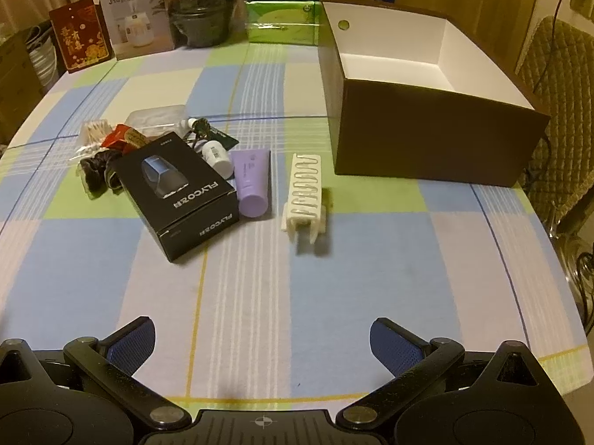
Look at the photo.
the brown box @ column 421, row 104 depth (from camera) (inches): 10.2
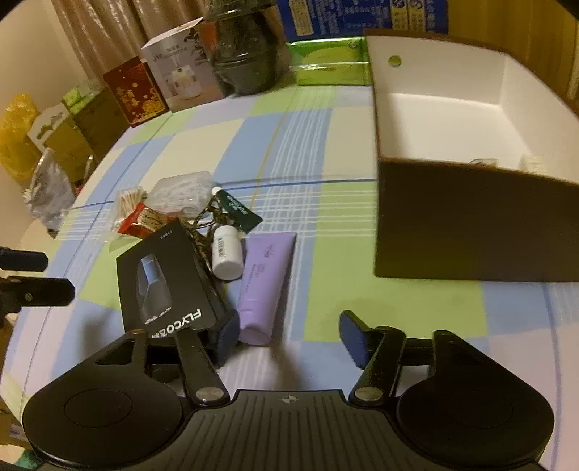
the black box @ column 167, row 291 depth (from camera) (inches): 7.5
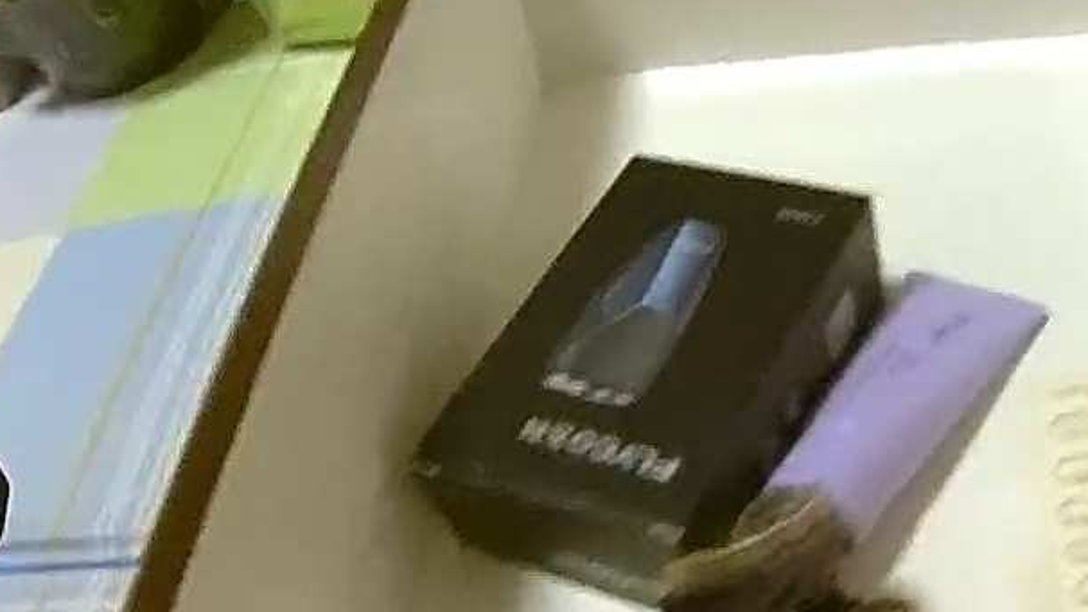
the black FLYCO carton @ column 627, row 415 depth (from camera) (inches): 13.3
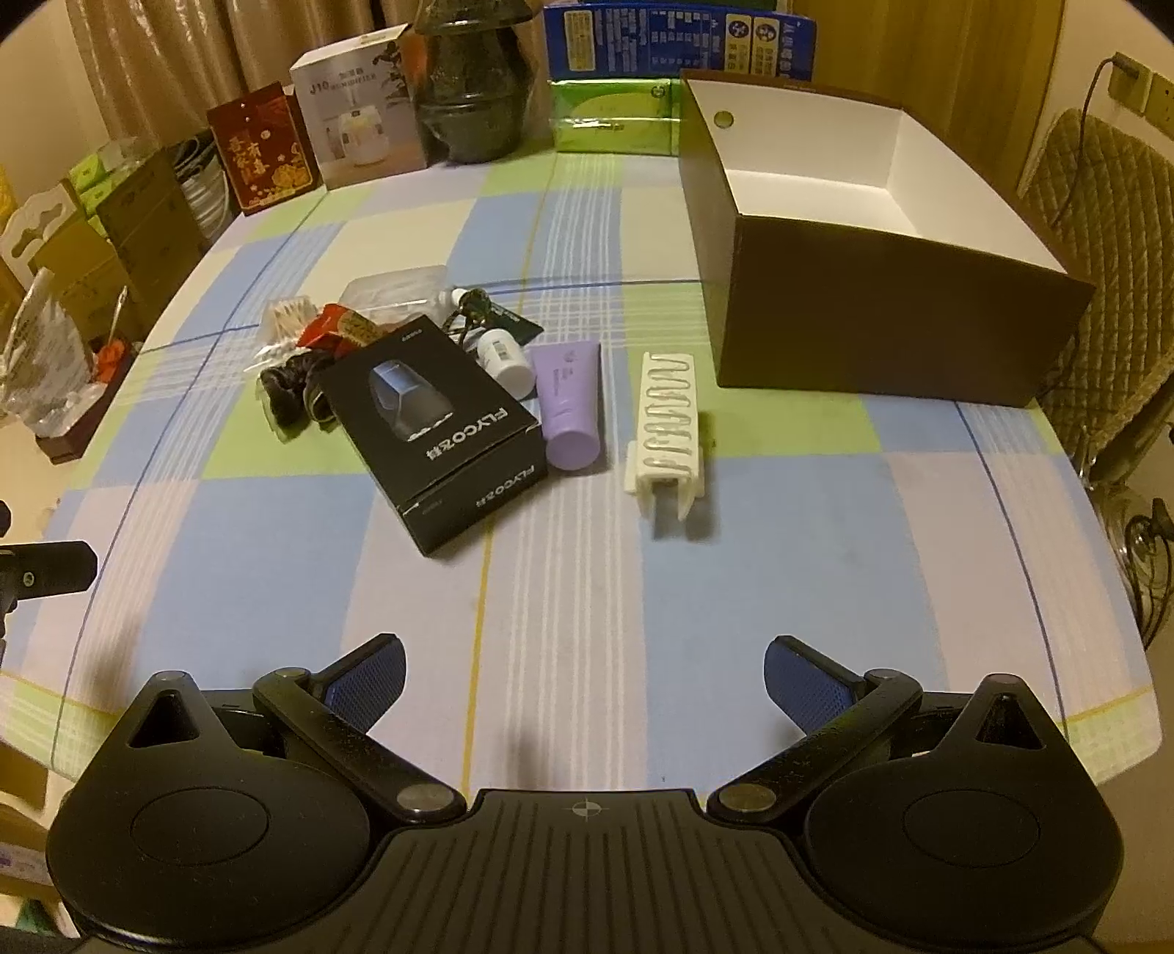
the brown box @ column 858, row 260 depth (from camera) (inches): 9.1
